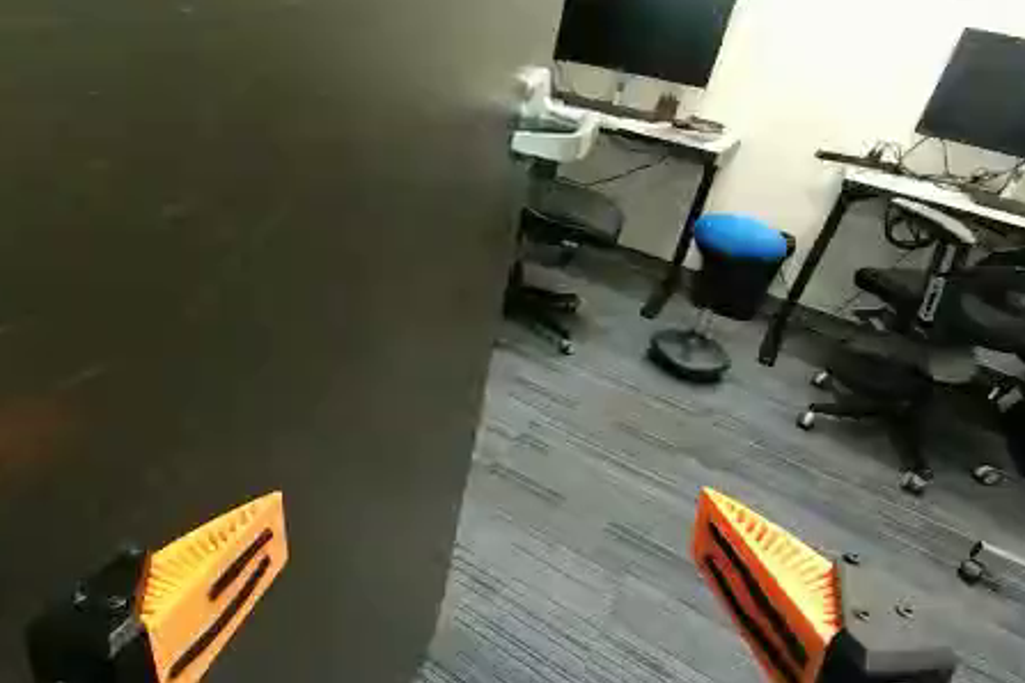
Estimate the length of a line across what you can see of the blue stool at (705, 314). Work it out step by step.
Actual size ≈ 60.3 cm
Opposite edges: (676, 373), (754, 218)
Apparent size = sqrt((754 - 676)^2 + (373 - 218)^2) = 174 px
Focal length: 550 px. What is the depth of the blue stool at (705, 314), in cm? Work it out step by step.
Distance = focal length * actual size / apparent size = 550 * 60.3 / 174 = 190.6 cm
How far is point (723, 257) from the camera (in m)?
1.874
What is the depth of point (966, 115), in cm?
193.0
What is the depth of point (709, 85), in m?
2.480
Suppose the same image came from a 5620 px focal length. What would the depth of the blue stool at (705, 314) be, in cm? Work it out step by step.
Distance = focal length * actual size / apparent size = 5620 * 60.3 / 174 = 1947.6 cm
